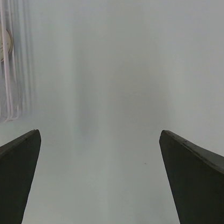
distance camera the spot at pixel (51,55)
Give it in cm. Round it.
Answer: approximately 37 cm
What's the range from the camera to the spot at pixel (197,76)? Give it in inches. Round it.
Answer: approximately 15 in
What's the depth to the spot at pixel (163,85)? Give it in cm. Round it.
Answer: approximately 38 cm
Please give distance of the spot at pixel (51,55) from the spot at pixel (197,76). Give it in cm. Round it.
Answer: approximately 27 cm
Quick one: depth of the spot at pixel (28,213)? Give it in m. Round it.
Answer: approximately 0.35 m
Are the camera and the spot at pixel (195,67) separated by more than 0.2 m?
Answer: yes
